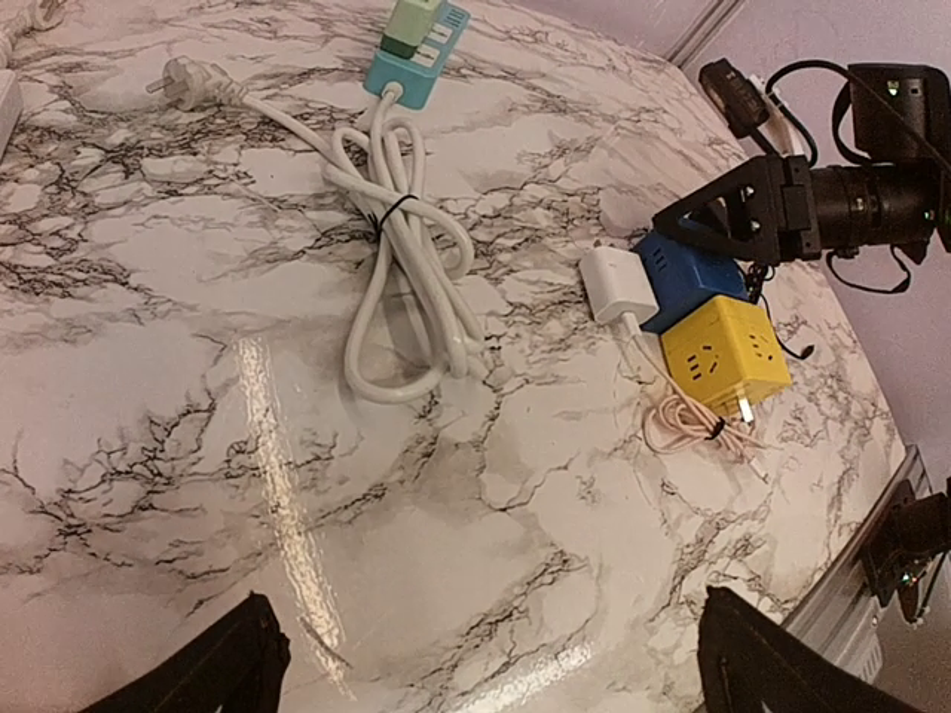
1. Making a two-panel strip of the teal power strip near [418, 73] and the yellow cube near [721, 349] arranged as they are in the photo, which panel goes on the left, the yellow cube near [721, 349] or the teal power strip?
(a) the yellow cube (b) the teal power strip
b
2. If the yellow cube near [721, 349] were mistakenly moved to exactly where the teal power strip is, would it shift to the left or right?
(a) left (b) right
a
